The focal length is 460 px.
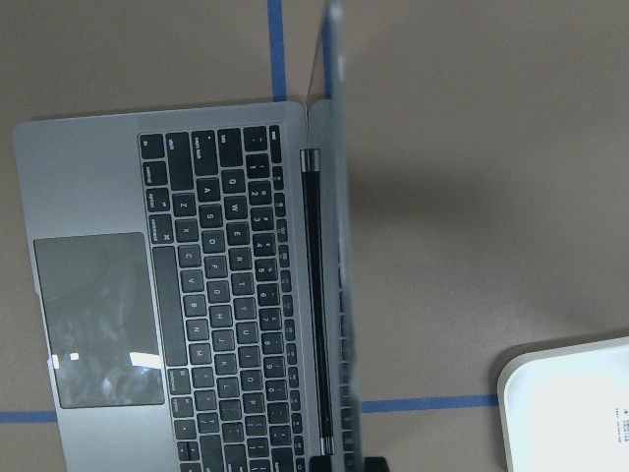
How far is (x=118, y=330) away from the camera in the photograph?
0.352 meters

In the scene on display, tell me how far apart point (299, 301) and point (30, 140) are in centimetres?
23.1

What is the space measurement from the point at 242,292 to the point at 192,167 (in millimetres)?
99

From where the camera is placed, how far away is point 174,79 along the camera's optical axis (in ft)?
1.074

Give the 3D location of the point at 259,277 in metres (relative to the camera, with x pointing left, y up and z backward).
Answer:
(0.041, -0.030, -0.342)

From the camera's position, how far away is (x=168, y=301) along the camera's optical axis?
0.347 meters

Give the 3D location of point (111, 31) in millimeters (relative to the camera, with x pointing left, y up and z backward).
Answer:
(145, 147, -324)

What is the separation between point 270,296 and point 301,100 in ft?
0.477

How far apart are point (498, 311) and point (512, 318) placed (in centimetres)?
1.2

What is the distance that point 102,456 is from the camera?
36.8cm

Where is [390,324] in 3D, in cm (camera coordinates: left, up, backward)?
(-5.8, -6.7, -34.9)

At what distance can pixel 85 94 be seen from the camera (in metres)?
0.331

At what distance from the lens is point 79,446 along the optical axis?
368 mm

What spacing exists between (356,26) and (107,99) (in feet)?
0.611

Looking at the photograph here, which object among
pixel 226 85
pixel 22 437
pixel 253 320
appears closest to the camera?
pixel 226 85

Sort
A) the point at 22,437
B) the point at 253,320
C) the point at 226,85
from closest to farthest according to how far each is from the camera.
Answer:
the point at 226,85 → the point at 253,320 → the point at 22,437

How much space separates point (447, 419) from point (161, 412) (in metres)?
0.225

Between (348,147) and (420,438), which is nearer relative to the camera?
(348,147)

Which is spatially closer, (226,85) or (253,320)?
(226,85)

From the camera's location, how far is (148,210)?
338 mm

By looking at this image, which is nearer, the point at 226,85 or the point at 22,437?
the point at 226,85

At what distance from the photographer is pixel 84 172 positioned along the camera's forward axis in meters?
0.336

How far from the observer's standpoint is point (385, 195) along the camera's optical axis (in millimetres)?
335
